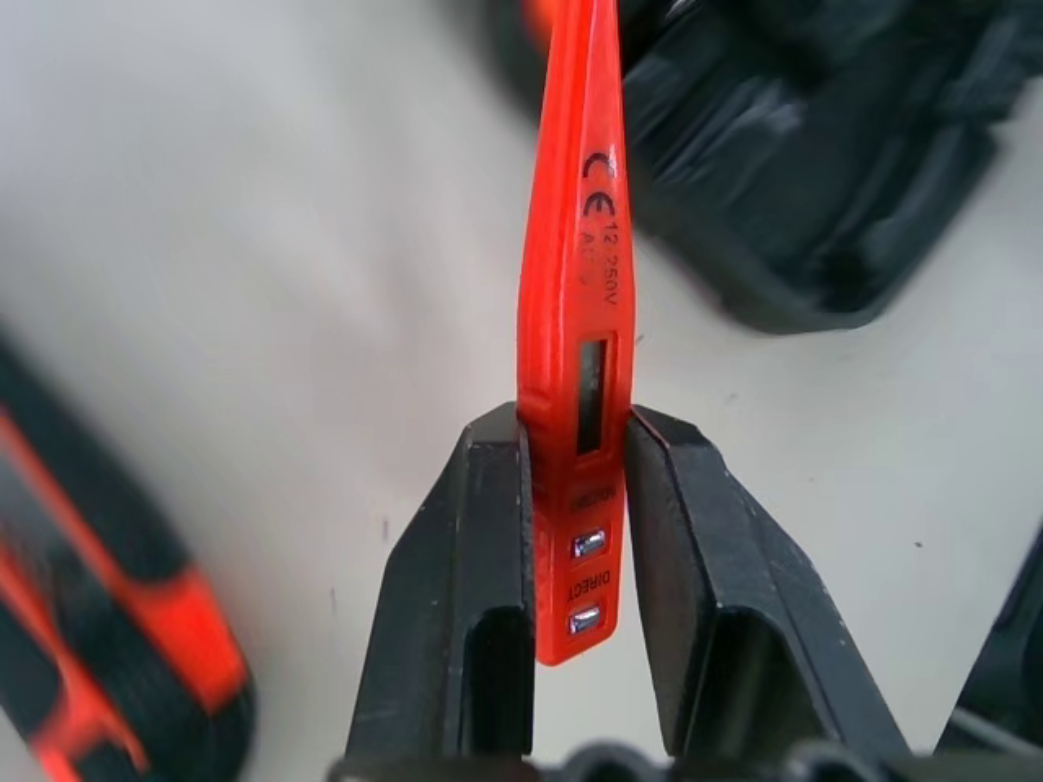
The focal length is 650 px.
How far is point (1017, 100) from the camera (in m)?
0.204
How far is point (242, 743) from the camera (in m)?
0.132
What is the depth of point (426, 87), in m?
0.157
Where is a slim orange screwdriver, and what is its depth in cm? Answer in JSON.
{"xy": [572, 325], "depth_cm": 8.6}
